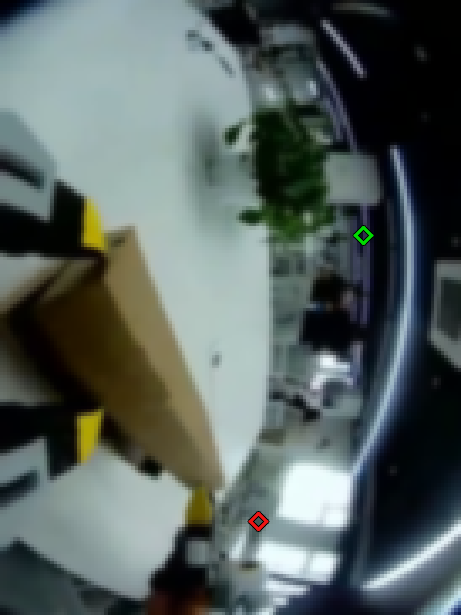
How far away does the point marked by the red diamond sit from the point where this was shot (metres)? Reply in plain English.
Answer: About 2.93 metres from the camera.
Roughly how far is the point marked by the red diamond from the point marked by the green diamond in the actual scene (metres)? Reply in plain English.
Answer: Approximately 7.01 metres.
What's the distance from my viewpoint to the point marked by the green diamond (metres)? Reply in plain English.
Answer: Around 5.36 metres.
